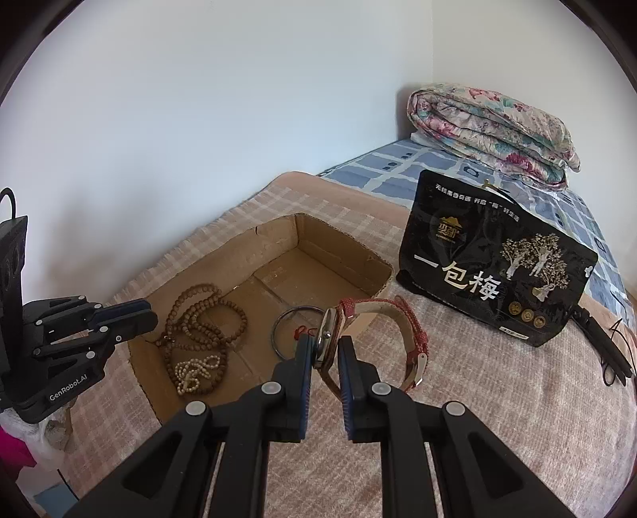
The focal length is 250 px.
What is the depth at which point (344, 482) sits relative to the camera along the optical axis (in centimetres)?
15.3

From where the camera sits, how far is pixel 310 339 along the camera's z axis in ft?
0.377

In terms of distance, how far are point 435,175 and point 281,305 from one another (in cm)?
22.4

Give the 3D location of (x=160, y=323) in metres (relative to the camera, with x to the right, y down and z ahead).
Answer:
(-0.190, 0.056, 0.242)

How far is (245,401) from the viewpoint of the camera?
0.232 ft

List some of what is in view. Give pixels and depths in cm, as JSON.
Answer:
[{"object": "red strap", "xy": [419, 339], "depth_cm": 11.5}, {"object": "box", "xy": [346, 247], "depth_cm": 28.5}, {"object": "black snack bag", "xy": [494, 275], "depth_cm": 22.1}]

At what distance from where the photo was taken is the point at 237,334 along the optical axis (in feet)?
0.816

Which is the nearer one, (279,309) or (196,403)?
(196,403)

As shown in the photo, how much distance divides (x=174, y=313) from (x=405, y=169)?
0.679m

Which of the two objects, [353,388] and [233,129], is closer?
[353,388]

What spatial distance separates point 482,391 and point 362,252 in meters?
0.205

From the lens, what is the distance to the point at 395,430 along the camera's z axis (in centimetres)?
5.9

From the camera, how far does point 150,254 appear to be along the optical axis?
0.355 meters

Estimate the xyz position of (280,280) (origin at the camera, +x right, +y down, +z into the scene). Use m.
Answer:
(-0.052, 0.005, 0.309)

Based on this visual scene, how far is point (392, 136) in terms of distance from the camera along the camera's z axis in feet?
2.838

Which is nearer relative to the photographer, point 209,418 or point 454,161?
point 209,418

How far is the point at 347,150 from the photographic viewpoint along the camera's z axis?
682 millimetres

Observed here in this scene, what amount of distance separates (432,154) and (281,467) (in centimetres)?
96.9
